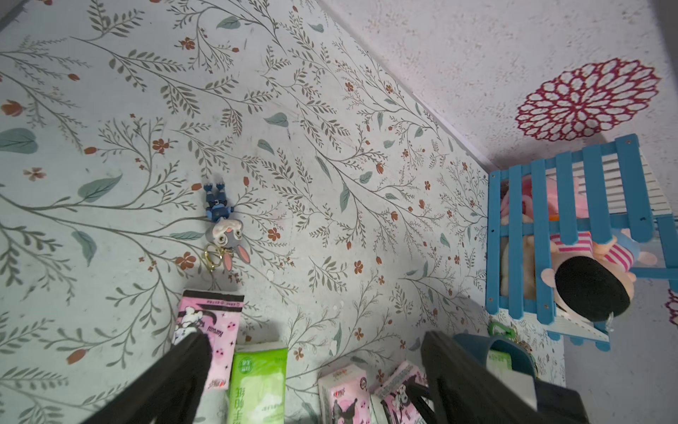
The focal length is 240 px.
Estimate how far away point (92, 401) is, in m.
0.174
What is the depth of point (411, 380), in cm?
30.9
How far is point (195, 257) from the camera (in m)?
0.231
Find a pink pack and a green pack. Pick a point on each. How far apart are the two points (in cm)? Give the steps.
Pink pack: pixel (210, 311), depth ≈ 20.5 cm
Green pack: pixel (260, 361), depth ≈ 22.0 cm
Offset across the image ≈ 6.3 cm
Depth offset = 22.0 - 20.5 = 1.5 cm
Total distance = √(offset across the image² + depth offset²) = √(6.3² + 1.5²) = 6.5 cm
